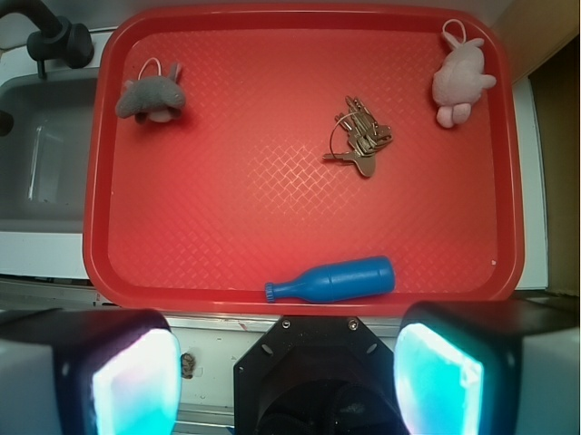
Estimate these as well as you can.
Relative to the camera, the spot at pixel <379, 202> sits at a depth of 11.1 inches.
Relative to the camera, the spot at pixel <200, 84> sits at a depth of 11.7 inches.
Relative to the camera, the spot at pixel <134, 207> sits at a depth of 11.3 inches.
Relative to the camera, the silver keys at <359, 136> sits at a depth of 11.2 inches.
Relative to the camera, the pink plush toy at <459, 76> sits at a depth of 10.0 inches.
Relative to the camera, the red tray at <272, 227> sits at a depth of 11.1 inches.
